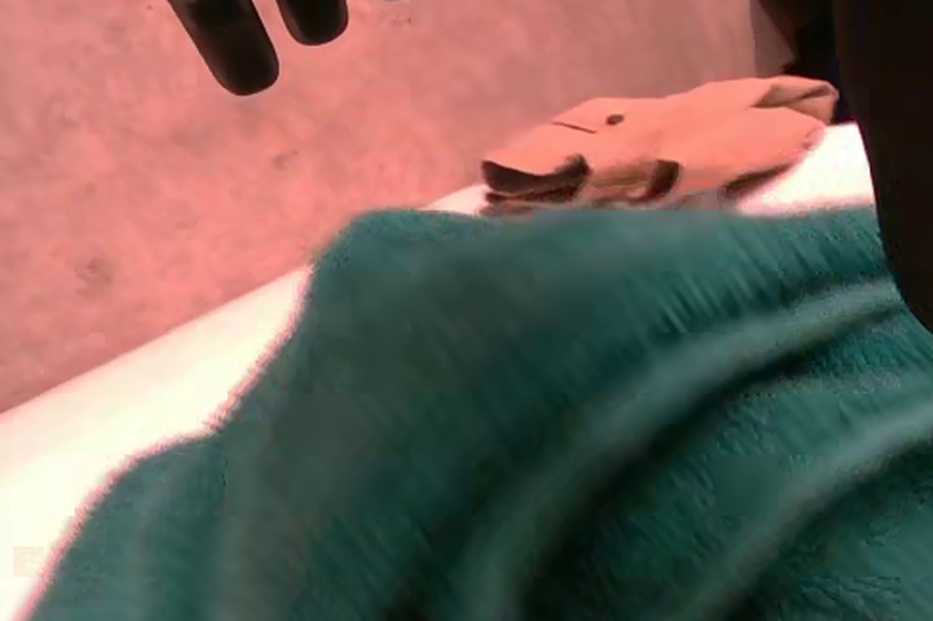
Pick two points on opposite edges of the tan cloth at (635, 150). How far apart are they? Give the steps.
Physical span ≈ 27.1 cm
Endpoints: (485, 171), (824, 125)
Apparent span = √((824 - 485)² + (171 - 125)²) = 342 px
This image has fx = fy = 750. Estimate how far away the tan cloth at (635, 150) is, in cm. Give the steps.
Depth = focal length × physical span / apparent span = 750 × 27.1 / 342 = 59.4 cm
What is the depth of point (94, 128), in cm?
62.7
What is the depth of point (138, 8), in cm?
65.7
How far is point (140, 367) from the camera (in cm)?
57.6
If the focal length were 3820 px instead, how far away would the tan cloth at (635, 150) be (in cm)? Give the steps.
Depth = focal length × physical span / apparent span = 3820 × 27.1 / 342 = 302.7 cm
